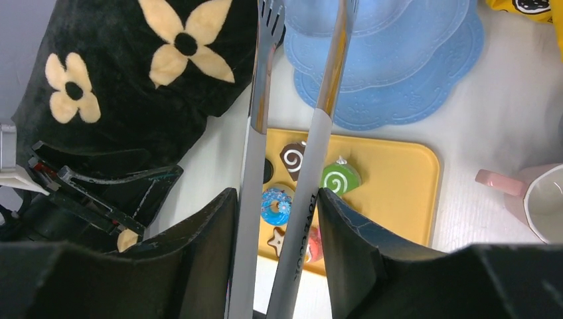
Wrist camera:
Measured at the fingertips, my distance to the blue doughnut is 31.3 cm.
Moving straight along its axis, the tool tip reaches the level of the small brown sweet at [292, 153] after 20.9 cm.
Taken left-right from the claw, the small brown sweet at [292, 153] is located 2.1 cm right.
